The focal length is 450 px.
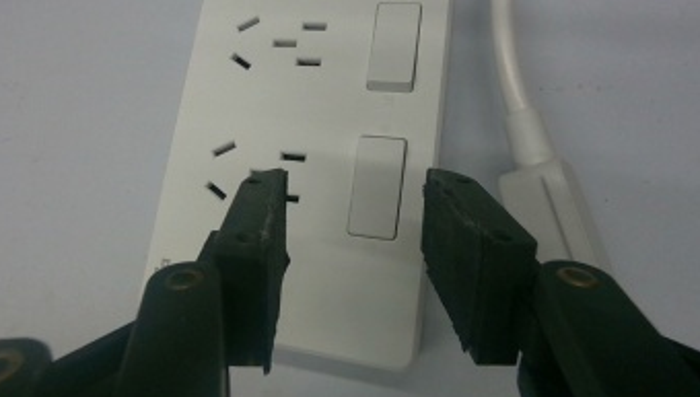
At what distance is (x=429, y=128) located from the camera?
13.1 cm

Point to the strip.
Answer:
[313,138]

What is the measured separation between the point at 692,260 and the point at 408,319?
0.283 feet

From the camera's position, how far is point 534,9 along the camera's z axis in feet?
0.52

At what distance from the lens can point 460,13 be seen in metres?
0.16

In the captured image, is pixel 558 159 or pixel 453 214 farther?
pixel 558 159

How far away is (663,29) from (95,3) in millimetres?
223

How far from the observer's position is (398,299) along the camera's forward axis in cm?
12.4

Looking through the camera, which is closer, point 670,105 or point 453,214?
point 453,214

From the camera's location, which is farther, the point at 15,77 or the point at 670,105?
the point at 15,77

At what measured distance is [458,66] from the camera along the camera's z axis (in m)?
0.16

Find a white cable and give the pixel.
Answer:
(513,64)

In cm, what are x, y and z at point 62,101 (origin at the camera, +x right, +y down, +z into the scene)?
(-12.5, -4.2, 18.3)

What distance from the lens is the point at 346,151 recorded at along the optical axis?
133mm

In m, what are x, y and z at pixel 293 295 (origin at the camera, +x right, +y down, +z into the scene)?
(-0.016, 0.028, 0.129)

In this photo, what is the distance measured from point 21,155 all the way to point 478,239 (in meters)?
0.20

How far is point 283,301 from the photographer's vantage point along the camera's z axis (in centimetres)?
12.9

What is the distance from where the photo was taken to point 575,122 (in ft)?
0.49

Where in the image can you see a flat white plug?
(556, 204)

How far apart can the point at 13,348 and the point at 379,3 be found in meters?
0.13
